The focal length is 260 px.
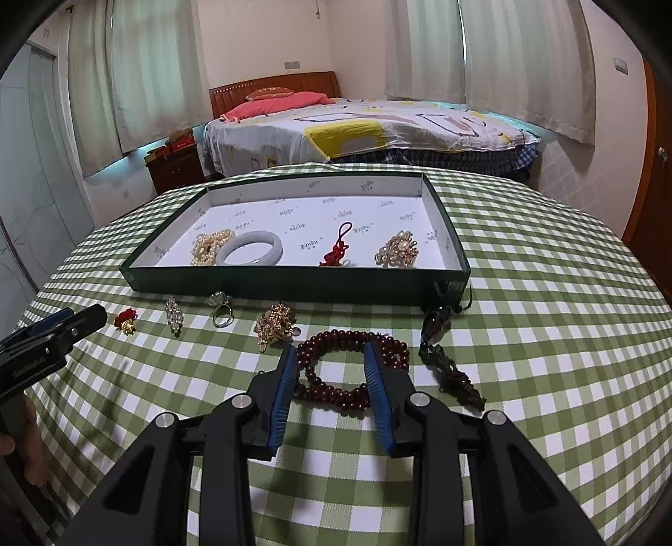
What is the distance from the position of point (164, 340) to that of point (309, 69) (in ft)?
9.926

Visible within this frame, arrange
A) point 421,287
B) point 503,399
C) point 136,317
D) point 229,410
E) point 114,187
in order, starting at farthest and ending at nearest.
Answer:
point 114,187, point 136,317, point 421,287, point 503,399, point 229,410

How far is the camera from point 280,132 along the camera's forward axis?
2.037ft

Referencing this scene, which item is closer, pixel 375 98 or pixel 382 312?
pixel 382 312

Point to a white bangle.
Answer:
[251,251]

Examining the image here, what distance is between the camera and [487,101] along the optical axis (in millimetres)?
1162

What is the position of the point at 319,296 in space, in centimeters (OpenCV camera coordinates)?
(-1.2, 1.7, 19.2)

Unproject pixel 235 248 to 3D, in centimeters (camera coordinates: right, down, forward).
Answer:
(-10.9, -2.8, 26.9)

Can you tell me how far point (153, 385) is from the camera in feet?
0.470

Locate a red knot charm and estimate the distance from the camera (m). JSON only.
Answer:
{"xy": [339, 251], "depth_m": 0.217}

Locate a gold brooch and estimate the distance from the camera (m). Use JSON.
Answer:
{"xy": [398, 251], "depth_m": 0.213}

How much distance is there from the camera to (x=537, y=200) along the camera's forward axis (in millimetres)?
383

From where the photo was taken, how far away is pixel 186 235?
12.41 inches

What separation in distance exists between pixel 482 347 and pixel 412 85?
2095mm

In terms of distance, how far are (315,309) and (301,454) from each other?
10.7 centimetres

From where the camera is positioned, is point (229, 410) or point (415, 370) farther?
point (415, 370)

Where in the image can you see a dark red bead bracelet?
(341, 335)

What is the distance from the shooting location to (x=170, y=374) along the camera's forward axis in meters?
0.152

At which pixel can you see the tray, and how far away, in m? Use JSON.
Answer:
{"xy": [293, 285], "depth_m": 0.188}

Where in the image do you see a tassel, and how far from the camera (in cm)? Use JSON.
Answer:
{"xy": [457, 383], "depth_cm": 12.6}

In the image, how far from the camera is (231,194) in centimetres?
37.0

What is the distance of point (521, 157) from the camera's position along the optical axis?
1009 mm

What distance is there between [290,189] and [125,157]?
2463 millimetres
